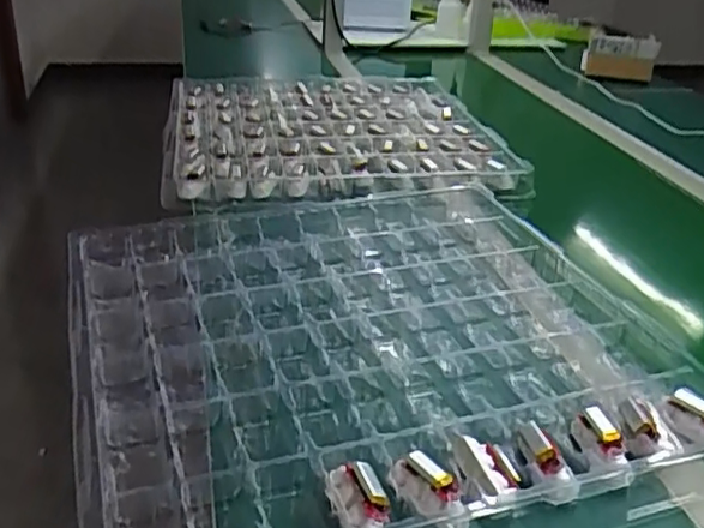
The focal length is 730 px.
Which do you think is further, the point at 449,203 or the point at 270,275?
the point at 449,203

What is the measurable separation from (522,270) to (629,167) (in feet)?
1.843

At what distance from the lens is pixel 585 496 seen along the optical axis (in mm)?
472

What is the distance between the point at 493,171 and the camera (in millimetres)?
948

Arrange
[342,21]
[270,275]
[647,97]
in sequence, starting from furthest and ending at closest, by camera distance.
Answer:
[342,21] > [647,97] > [270,275]

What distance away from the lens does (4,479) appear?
4.950 feet

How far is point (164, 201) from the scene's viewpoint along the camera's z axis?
0.872 meters

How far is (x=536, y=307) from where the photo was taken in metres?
0.678

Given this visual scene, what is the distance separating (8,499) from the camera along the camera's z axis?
1.495 metres

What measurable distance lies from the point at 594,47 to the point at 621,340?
40.32 inches

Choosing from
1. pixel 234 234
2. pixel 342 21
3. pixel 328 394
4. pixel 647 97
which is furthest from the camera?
pixel 342 21

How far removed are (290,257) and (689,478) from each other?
425mm

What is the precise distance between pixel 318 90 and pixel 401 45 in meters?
0.610

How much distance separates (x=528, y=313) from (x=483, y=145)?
0.407m

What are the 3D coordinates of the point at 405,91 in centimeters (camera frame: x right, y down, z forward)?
(9.4, -30.0, 127.6)

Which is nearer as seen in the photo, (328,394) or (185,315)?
(328,394)

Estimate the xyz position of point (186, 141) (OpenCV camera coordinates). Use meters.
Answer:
(-0.231, -0.171, 1.017)

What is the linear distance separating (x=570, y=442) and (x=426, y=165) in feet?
1.616

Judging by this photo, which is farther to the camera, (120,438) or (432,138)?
(432,138)

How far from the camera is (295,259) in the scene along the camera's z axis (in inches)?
30.15

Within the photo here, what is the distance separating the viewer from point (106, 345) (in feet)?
2.020

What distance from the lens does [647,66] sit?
1.512 metres

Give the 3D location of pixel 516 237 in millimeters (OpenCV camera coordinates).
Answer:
(183, -30, 818)
